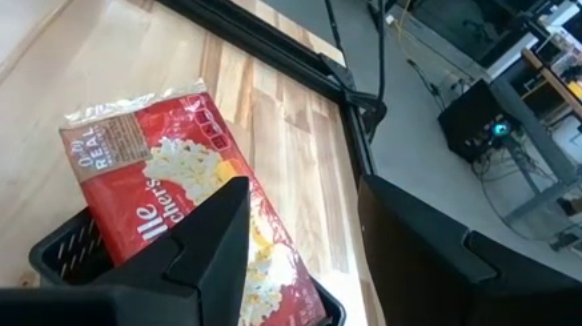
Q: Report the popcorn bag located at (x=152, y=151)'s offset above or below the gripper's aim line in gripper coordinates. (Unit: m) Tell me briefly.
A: Move 0.040 metres down.
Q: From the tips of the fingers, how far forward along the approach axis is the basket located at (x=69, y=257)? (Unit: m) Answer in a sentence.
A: The approach depth from the fingertips to the basket located at (x=69, y=257) is about 0.081 metres.
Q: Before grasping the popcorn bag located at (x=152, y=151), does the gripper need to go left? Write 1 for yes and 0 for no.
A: 1
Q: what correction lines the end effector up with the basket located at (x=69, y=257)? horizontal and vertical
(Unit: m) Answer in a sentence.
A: To center the basket located at (x=69, y=257) on the tool axis, the gripper moves 0.112 metres left and 0.079 metres down.
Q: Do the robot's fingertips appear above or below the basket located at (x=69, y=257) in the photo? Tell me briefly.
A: In the photo, the robot's fingertips are above the basket located at (x=69, y=257).
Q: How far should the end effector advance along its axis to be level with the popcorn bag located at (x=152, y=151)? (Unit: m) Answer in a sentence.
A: Moving straight along its axis, the tool tip reaches the level of the popcorn bag located at (x=152, y=151) after 0.123 metres.
